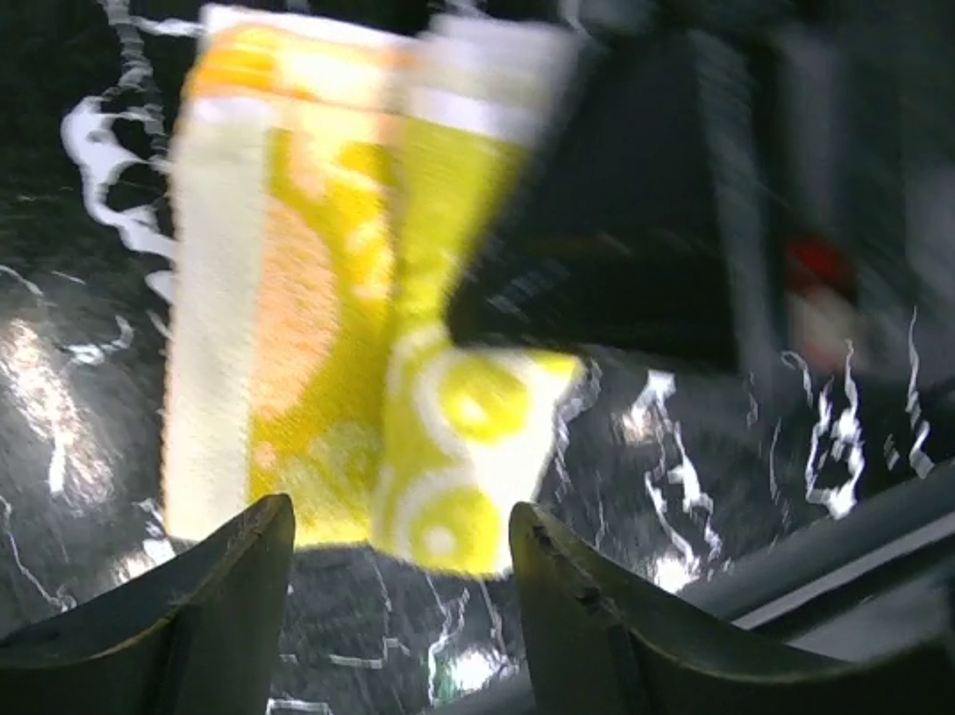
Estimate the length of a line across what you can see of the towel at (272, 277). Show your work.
Real span ≈ 5.4 cm
Edges: (177, 271), (390, 286)
Span in the image = sqrt((390 - 177)^2 + (286 - 271)^2) = 214 px
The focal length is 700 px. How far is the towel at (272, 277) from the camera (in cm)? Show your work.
Distance from the camera = focal length * real span / span in the image = 700 * 5.4 / 214 = 17.7 cm
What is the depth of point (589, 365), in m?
0.215
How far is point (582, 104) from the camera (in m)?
0.123
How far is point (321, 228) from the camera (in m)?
0.175
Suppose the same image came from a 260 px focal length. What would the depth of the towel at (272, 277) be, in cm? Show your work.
Distance from the camera = focal length * real span / span in the image = 260 * 5.4 / 214 = 6.6 cm
